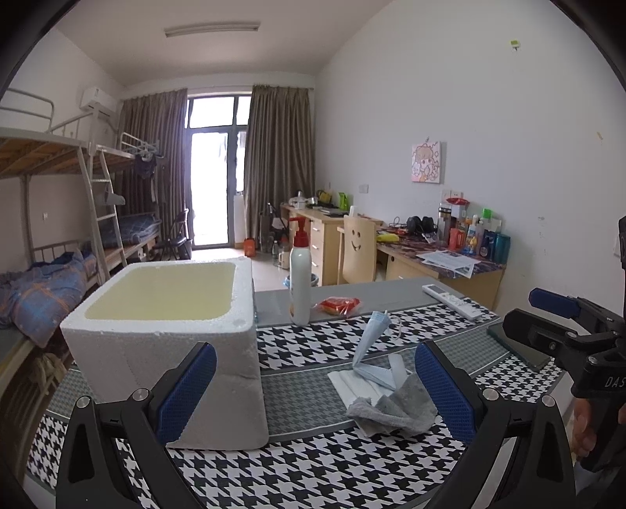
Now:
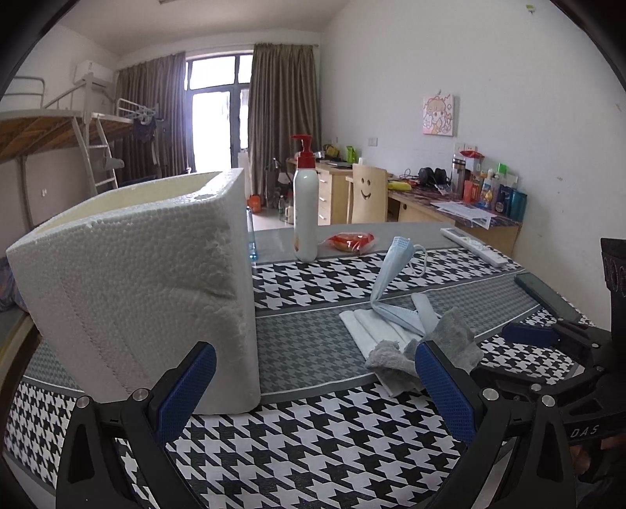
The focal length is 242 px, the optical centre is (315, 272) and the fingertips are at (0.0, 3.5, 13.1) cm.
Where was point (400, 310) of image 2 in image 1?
[377, 369]
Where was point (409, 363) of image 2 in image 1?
[376, 414]
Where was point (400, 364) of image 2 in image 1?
[370, 415]
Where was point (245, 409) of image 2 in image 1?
[257, 446]
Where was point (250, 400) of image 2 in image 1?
[261, 440]
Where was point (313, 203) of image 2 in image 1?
[306, 277]
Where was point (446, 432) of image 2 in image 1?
[408, 462]
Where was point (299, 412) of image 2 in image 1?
[297, 448]
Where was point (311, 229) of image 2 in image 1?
[304, 298]
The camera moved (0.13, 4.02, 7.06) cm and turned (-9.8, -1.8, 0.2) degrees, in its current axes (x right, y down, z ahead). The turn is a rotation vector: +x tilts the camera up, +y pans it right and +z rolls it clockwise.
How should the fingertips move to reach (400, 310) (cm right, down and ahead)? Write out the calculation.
Match in image 1: (377, 369)
Lens distortion: too large to triangulate
Depth: about 27.0 cm
Right of the camera: about 10.1 cm
Down from the camera: about 4.4 cm
Offset = (right, down, depth) - fingertips = (10.1, 4.4, 27.0) - (0.0, 3.5, 13.1) = (10.1, 0.9, 13.9) cm
Between the fingers? no
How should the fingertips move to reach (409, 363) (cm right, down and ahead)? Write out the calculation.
Match in image 1: (376, 414)
Lens distortion: too large to triangulate
Depth: about 15.9 cm
Right of the camera: about 6.9 cm
Down from the camera: about 6.7 cm
Offset = (right, down, depth) - fingertips = (6.9, 6.7, 15.9) - (0.0, 3.5, 13.1) = (6.9, 3.2, 2.8) cm
Between the fingers? no
